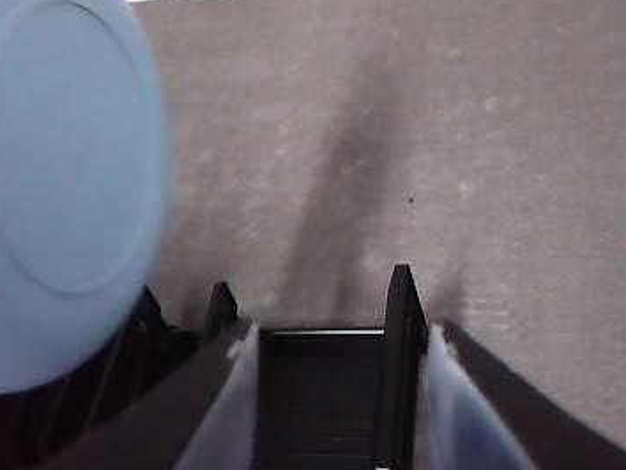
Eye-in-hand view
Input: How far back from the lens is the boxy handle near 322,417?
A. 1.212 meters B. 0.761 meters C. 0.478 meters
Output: C.
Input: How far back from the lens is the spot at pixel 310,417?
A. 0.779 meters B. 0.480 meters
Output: B.
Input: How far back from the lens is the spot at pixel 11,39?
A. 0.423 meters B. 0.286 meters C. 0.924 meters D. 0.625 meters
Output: B.
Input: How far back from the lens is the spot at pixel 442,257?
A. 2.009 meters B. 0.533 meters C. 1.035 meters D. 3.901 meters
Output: B.
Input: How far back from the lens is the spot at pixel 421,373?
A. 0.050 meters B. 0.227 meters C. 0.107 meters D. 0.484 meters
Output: D.
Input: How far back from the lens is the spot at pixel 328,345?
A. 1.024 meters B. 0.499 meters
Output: B.
